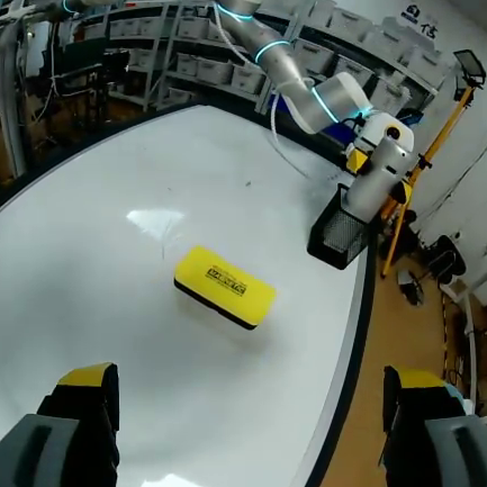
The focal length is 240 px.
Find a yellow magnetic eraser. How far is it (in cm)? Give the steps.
Position in the image: (206, 277)
Edge pixels: (180, 262), (267, 312)
Span in the image = √((267 - 180)² + (312 - 262)²) = 100 px
True span ≈ 11.0 cm
Depth = focal length · true span / span in the image = 240 · 11.0 / 100 = 26.4 cm
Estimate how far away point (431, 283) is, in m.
1.89
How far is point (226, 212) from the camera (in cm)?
36.1
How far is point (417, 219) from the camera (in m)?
2.10
